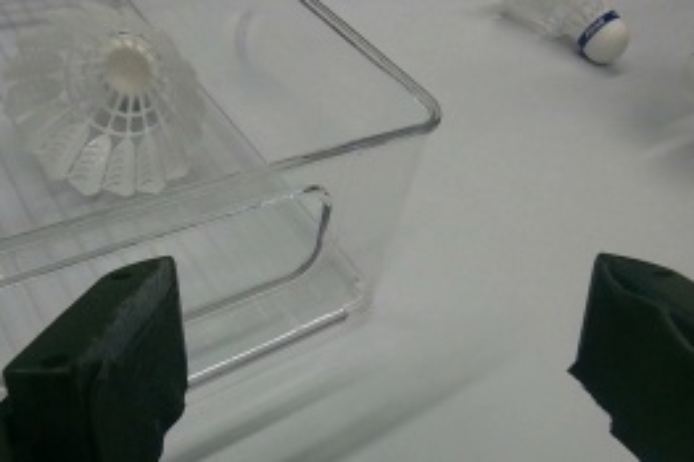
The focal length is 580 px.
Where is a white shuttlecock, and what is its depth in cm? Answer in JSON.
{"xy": [104, 99], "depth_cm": 22.5}
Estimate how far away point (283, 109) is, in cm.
27.0
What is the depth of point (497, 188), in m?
0.261
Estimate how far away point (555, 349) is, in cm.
20.7
